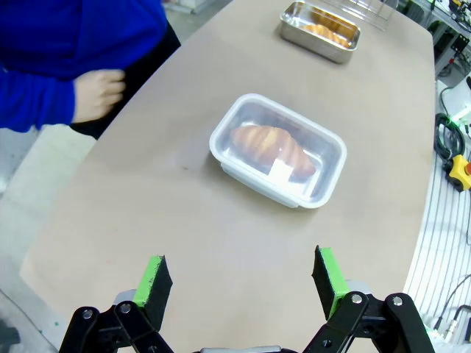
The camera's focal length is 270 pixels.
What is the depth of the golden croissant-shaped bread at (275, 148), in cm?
43.5
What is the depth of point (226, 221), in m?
0.40
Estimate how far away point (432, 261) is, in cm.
52.9
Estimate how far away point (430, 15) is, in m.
1.08
